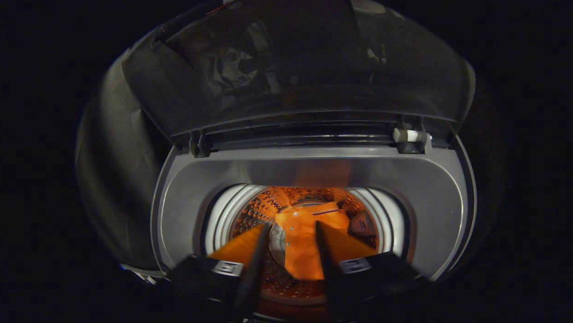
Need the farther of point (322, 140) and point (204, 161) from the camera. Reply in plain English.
My answer is point (204, 161).
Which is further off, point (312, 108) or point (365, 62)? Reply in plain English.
Point (312, 108) is more distant.
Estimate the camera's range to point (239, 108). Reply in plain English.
Looks like 0.122 m.
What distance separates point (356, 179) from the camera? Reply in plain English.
About 0.136 m.
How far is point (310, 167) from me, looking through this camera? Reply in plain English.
Somewhere near 0.134 m.
